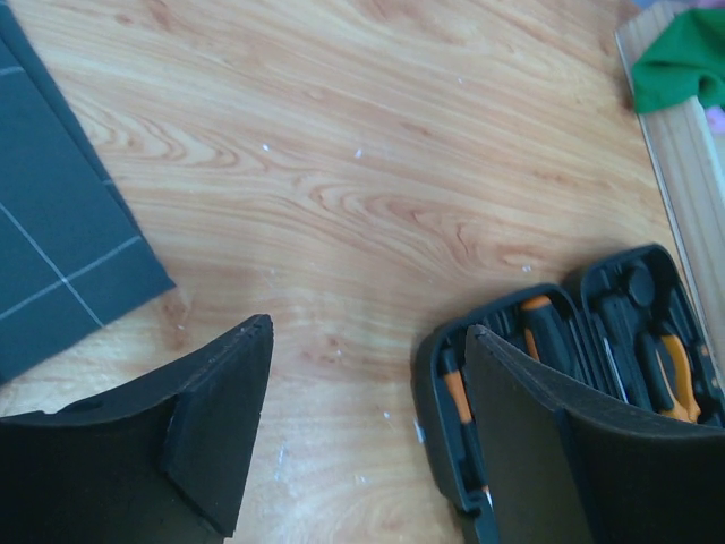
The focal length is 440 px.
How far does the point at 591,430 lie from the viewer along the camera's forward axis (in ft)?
0.211

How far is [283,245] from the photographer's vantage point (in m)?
0.269

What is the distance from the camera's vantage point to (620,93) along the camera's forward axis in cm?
47.1

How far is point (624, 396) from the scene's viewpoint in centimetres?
34.8

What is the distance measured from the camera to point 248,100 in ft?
0.900

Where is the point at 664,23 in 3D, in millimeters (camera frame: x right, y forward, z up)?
(296, 439, 254)

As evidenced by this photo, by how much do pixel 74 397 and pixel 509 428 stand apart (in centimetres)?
20.4

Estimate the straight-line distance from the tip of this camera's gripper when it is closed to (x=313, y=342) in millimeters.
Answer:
124

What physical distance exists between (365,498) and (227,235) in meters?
0.176

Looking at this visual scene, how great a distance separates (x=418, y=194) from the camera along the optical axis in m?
0.322

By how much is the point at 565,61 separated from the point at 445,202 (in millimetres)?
233

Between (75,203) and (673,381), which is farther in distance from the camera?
(673,381)

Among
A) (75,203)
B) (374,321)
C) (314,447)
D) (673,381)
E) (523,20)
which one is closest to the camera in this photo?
(75,203)

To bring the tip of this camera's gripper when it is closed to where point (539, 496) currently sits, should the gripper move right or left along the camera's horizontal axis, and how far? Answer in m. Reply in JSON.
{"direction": "right", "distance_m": 0.033}

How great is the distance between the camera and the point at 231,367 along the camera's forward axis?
107 mm

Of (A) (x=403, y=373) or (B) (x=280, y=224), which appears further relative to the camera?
(A) (x=403, y=373)

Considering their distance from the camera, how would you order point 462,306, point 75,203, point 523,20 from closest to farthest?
point 75,203 < point 462,306 < point 523,20

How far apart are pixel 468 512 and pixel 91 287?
24.4 centimetres

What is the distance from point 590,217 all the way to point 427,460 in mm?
272

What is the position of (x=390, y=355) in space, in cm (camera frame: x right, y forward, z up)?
(1.4, 28.9, -5.2)

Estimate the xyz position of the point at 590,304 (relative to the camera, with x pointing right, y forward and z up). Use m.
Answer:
(0.187, 0.371, -0.024)

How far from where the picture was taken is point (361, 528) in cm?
26.1

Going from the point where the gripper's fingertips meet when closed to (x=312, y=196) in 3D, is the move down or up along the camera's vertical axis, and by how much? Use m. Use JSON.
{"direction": "up", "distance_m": 0.069}

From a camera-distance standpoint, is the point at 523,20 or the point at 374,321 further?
the point at 523,20

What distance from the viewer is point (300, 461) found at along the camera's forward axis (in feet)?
0.824

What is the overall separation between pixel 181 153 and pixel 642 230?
431 millimetres

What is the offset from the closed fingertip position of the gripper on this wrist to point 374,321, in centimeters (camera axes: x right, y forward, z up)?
(0.4, 13.9, -1.1)
